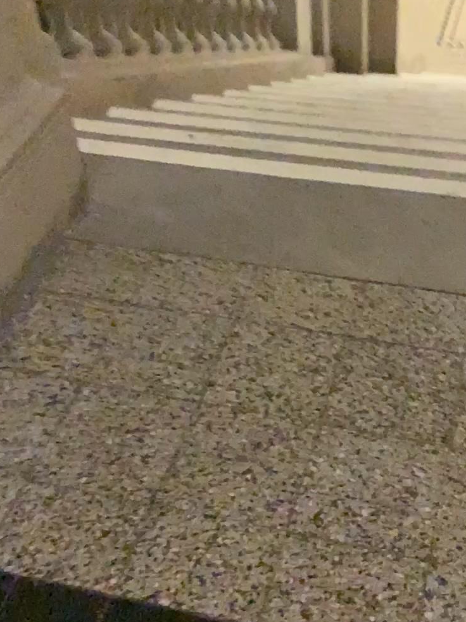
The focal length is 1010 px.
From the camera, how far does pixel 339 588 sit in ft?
4.49

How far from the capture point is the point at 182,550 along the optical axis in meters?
1.44

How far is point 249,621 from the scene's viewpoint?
1.35 m

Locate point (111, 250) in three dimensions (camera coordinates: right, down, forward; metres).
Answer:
(-0.23, -0.12, 1.96)

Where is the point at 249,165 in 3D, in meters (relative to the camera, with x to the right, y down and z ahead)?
(0.04, -0.32, 2.18)

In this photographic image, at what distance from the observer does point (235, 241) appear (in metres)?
1.92

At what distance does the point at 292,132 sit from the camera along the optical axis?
2575 millimetres

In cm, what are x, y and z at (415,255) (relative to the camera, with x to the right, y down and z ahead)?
(34, -10, 187)

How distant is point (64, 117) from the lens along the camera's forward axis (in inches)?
79.1

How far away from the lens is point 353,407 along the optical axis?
1607mm

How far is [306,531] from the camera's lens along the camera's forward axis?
1.44 m

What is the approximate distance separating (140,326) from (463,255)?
24.0 inches

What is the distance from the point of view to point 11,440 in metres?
1.62
